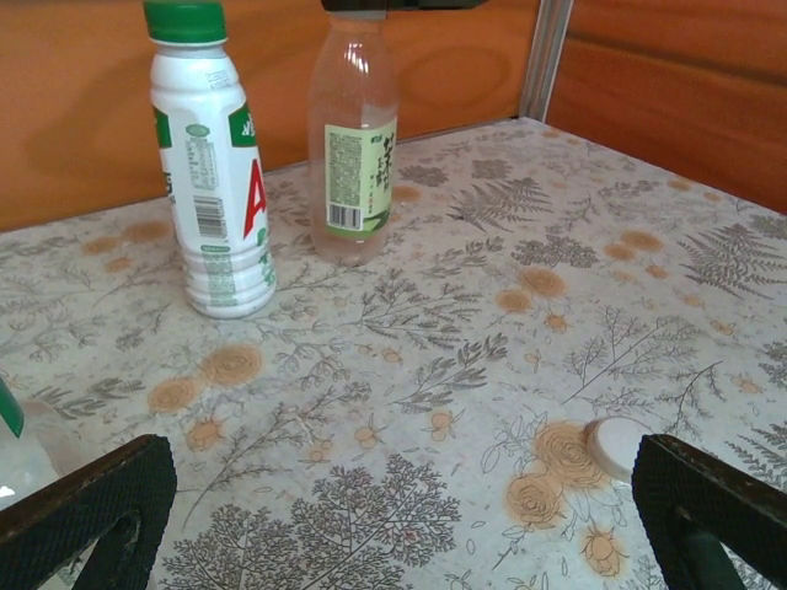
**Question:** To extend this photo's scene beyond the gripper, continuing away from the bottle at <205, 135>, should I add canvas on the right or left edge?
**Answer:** right

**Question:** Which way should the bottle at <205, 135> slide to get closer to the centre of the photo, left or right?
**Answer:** right

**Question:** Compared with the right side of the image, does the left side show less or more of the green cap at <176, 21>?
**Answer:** more

